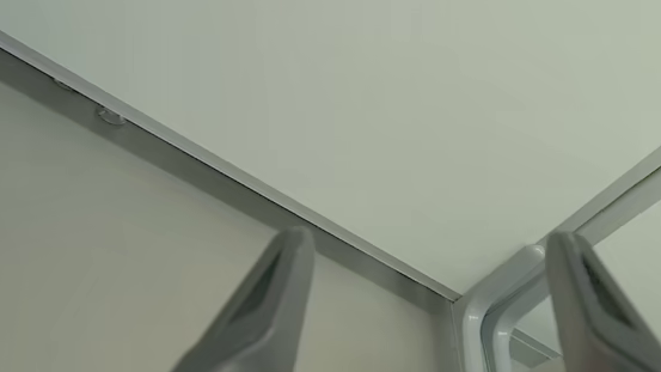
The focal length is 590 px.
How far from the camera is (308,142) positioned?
2.518ft

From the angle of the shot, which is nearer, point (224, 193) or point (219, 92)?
point (219, 92)

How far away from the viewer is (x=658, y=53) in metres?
0.663

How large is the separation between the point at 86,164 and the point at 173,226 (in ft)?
0.412

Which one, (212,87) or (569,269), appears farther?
(212,87)

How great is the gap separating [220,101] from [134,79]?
9.9 cm

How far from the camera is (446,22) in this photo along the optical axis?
0.658 meters

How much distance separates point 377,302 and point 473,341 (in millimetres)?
163

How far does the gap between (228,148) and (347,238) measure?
8.46 inches

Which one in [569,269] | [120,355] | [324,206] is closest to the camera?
[569,269]

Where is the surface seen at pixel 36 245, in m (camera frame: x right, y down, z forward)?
(-0.301, 0.063, 0.645)

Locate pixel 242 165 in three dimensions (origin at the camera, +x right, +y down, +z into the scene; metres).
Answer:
(-0.113, -0.026, 0.795)

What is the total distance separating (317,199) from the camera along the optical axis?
2.698ft

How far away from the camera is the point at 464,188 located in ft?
2.621

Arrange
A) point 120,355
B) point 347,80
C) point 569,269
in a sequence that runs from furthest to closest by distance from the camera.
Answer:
point 347,80 > point 120,355 > point 569,269

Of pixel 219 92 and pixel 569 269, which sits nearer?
pixel 569 269

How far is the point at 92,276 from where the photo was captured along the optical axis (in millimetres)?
656

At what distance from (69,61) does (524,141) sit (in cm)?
55.4

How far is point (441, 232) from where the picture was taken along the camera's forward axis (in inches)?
33.51

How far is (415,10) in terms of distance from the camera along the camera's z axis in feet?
2.139

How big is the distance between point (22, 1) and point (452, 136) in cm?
50.8

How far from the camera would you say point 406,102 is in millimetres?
724

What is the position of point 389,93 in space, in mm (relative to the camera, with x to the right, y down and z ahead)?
(73, -112, 717)
